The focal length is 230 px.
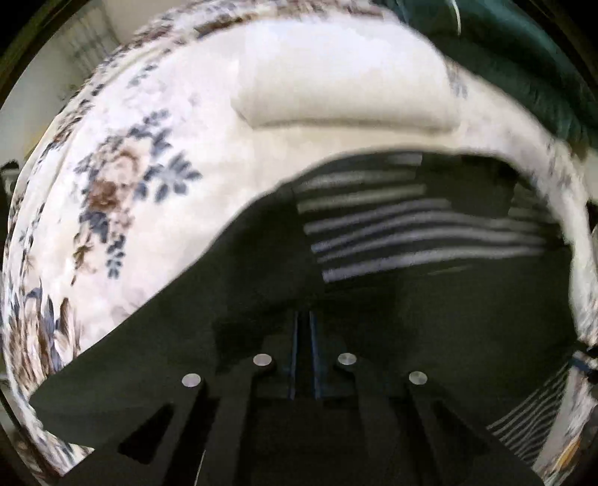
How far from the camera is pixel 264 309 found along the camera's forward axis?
0.467ft

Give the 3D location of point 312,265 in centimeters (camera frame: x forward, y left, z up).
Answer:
(15.6, -0.8, -0.8)

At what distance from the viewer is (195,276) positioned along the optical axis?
0.498 feet

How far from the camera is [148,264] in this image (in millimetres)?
163

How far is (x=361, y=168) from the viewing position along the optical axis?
0.581ft

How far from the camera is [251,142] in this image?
19.6 centimetres

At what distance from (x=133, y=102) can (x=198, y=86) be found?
124mm

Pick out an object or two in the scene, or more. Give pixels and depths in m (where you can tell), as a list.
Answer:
- folded cream cloth (336, 93): 0.175 m
- dark green garment (523, 67)

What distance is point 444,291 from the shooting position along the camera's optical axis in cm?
15.0

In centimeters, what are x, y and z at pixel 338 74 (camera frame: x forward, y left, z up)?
(16.8, -3.6, 17.1)

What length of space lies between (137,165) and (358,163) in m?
0.227

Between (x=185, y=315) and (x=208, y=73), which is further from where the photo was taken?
(x=208, y=73)

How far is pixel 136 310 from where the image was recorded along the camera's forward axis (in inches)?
5.78

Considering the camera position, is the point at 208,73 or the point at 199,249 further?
the point at 208,73

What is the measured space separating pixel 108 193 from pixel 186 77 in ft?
0.665

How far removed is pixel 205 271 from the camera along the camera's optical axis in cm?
15.2

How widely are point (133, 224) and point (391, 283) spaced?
22.7 cm

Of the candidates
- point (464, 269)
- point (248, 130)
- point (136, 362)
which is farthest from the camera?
point (248, 130)
